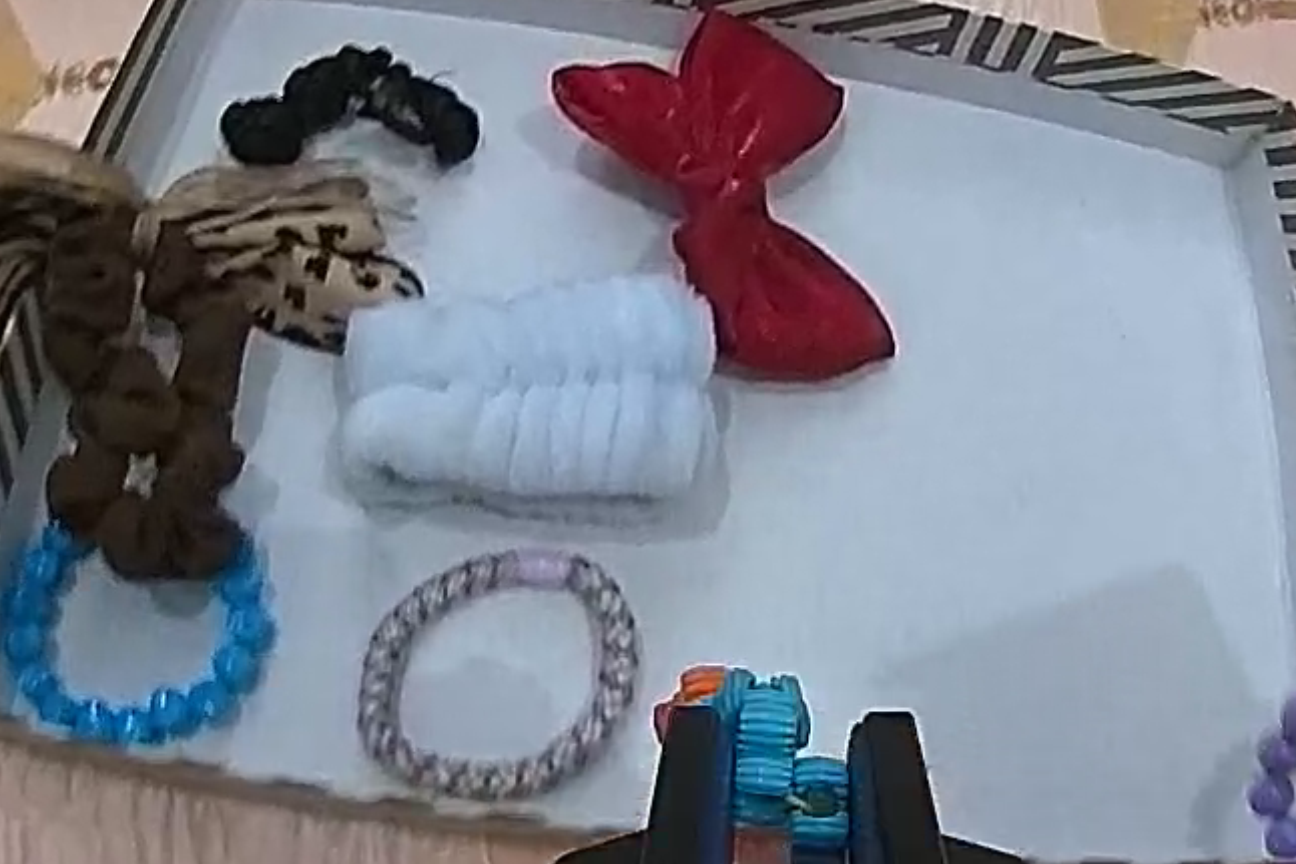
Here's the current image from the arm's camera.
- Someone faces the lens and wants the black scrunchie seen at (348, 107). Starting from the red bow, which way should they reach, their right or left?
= right
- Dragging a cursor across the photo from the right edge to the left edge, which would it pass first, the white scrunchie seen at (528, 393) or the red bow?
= the red bow
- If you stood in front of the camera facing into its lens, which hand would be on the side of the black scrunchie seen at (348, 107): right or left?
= right
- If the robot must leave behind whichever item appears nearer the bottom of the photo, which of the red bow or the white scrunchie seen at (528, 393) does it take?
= the red bow
